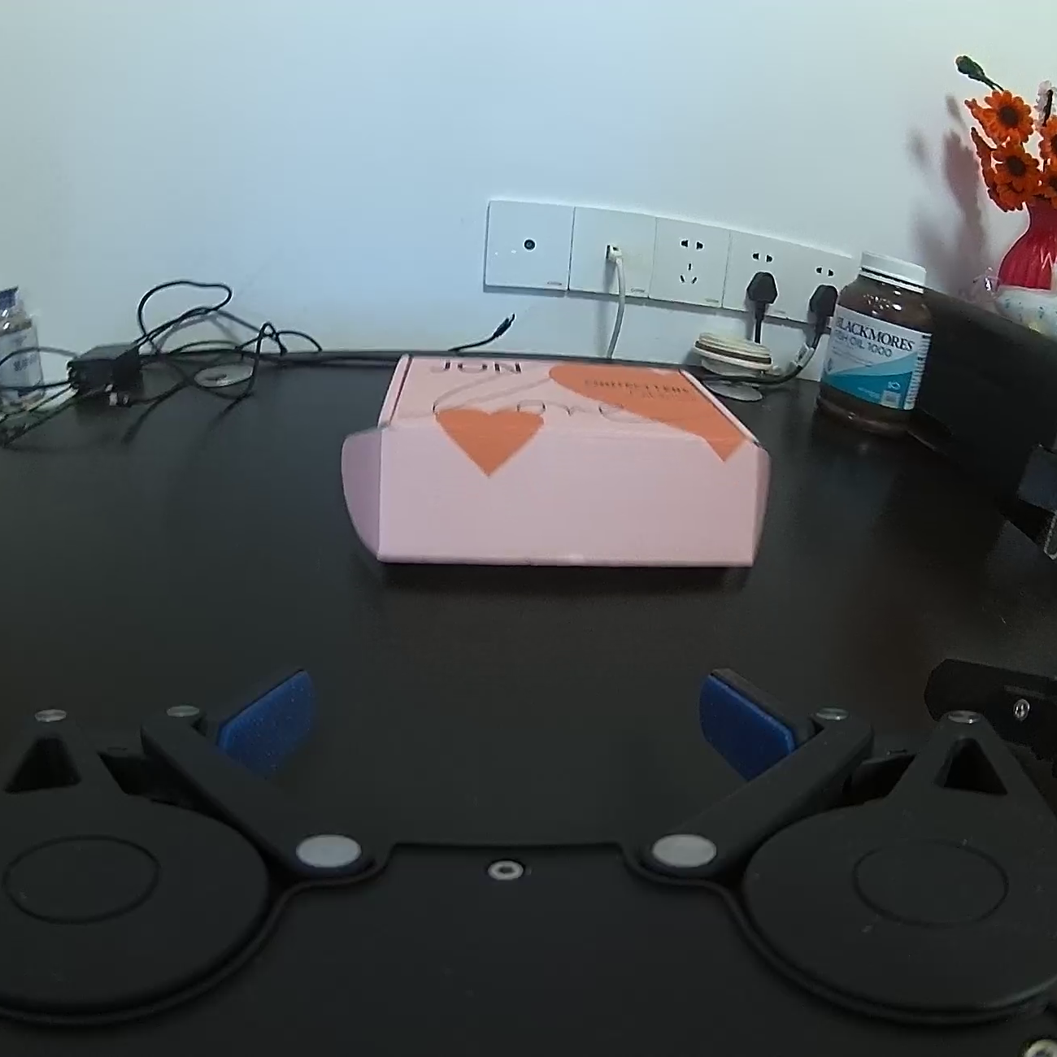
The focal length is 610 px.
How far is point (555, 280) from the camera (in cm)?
58.4
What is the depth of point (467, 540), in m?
0.26
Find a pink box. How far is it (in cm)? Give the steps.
Location: (558, 464)
Opposite edges: (341, 458), (769, 468)
Apparent size = sqrt((769 - 341)^2 + (468 - 458)^2) = 428 px
Physical size ≈ 20.1 cm
Depth = focal length * physical size / apparent size = 610 * 20.1 / 428 = 28.6 cm
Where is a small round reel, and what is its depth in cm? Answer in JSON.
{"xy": [733, 354], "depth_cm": 56.6}
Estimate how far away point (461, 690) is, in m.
0.20
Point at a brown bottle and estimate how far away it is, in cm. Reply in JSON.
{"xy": [876, 346], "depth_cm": 44.6}
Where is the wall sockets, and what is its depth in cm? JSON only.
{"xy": [668, 257], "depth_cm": 57.6}
